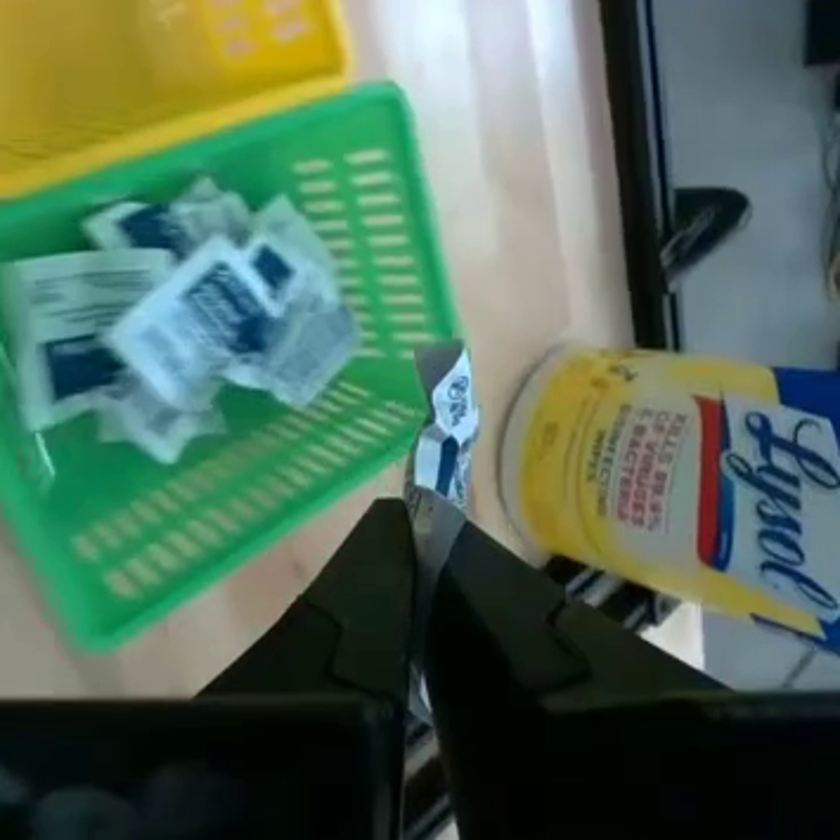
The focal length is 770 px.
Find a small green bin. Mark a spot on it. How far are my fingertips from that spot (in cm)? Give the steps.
Where the fingertips would meet: pixel (428, 545), depth ≈ 10.9 cm
Small green bin: pixel (133, 528), depth ≈ 24.0 cm
Forward = object depth − fingertip depth = 24.0 − 10.9 = 13.1 cm
Right of the fingertips ≈ -7.9 cm
Down from the fingertips ≈ 1.7 cm
Total distance = √(forward² + right² + down²) = √(13.1² + (-7.9)² + 1.7²) = 15.4 cm
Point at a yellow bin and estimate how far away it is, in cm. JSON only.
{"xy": [69, 79], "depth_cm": 22.3}
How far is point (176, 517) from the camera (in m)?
0.241
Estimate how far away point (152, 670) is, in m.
0.275
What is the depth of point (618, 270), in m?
0.409
